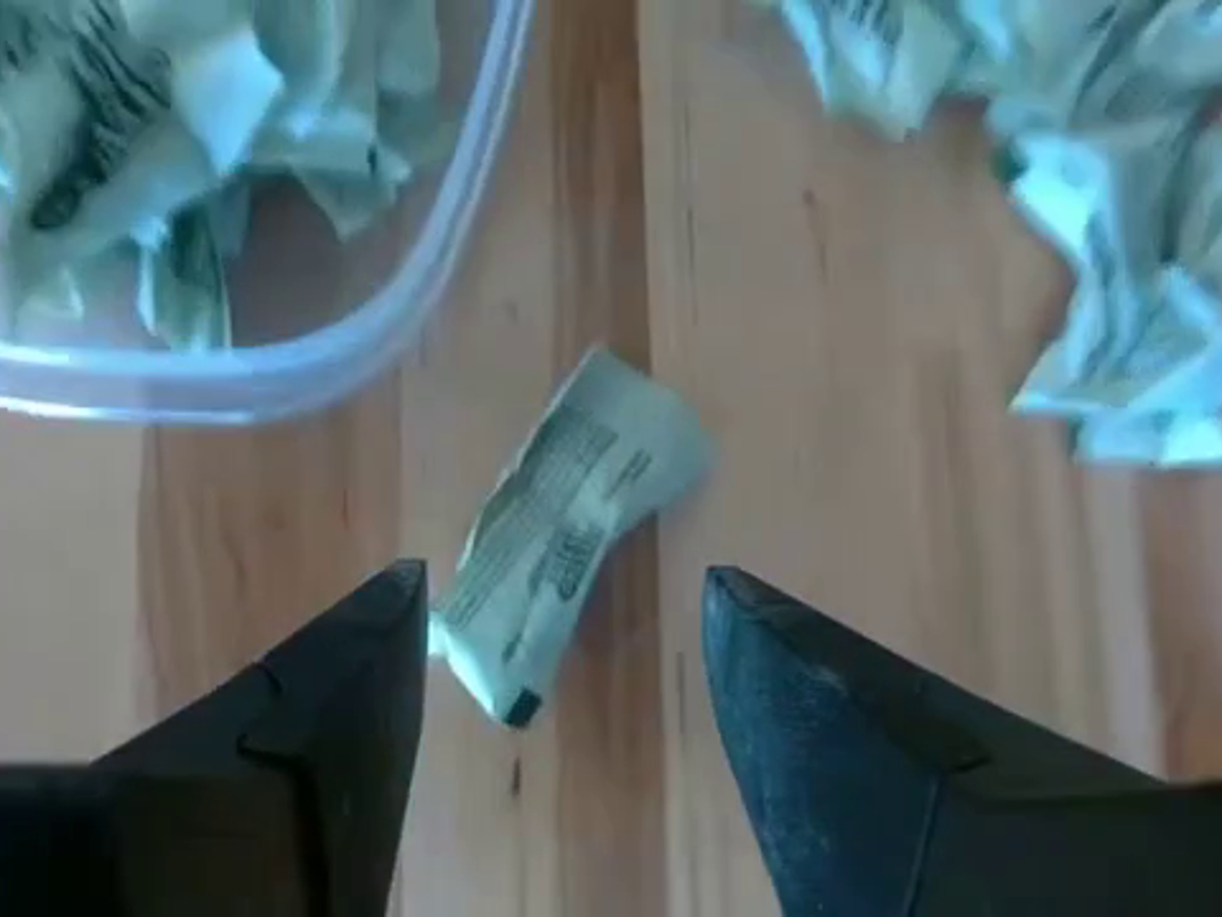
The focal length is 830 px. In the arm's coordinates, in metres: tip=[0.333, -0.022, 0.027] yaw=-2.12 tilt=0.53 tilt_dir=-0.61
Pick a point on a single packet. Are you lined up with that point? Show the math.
Single packet: pixel (561, 531)
Going straight down, the gripper lands at: (561, 611)
Error right in the image ~ 0.000 m
Error up in the image ~ 0.013 m
Image right, in the arm's axes = (cos(yaw), sin(yaw)) = (cos(-2.12), sin(-2.12)) = (-0.522, -0.853)
Image up, in the arm's axes = (-sin(yaw), cos(yaw)) = (0.853, -0.522)
Move = error right * image right + error up * image up = 0.000 * (-0.522, -0.853) + 0.013 * (0.853, -0.522) = (0.011, -0.007) m
Target = tip + move = (0.333, -0.022) + (0.011, -0.007) = (0.344, -0.029) m
Length of the move = sqrt(0.011**2 + (-0.007)**2) = 0.013 m
Lined up (within 0.02 m)? 0.013 < 0.02, so yes
